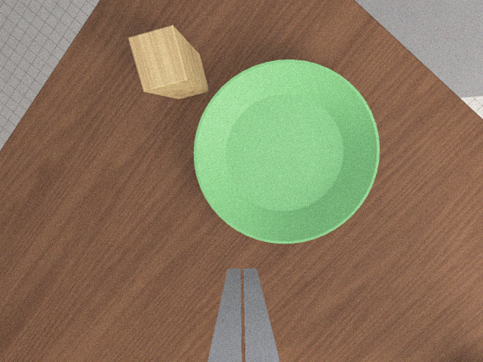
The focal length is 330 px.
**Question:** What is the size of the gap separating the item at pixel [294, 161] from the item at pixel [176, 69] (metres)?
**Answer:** Approx. 0.011 m.

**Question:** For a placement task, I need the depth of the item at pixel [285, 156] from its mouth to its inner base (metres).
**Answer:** Approx. 0.020 m.

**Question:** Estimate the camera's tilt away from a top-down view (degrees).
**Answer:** Approx. 12 deg.

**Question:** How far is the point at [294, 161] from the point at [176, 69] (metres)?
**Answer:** Approx. 0.192 m.

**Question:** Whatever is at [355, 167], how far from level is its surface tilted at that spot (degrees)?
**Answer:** Approx. 30 deg.

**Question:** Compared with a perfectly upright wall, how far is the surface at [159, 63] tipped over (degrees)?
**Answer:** Approx. 90 deg.

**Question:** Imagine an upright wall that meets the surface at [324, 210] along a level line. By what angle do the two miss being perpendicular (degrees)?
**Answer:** Approx. 30 deg.

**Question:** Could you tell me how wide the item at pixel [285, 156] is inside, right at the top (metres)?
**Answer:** Approx. 0.210 m.

